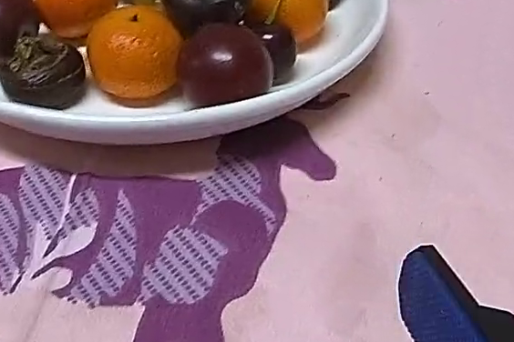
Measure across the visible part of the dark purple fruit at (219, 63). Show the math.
Actual size ≈ 3.6 cm
Edge pixels: (177, 74), (266, 51)
Size in pixels = √((266 - 177)² + (74 - 51)²) = 92 px
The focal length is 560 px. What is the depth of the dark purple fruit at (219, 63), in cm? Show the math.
Depth = focal length × actual size / size in pixels = 560 × 3.6 / 92 = 21.9 cm
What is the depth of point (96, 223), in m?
0.205
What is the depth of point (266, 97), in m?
0.203
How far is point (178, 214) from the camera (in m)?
0.203
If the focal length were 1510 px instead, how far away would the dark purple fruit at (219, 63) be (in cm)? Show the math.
Depth = focal length × actual size / size in pixels = 1510 × 3.6 / 92 = 59.1 cm
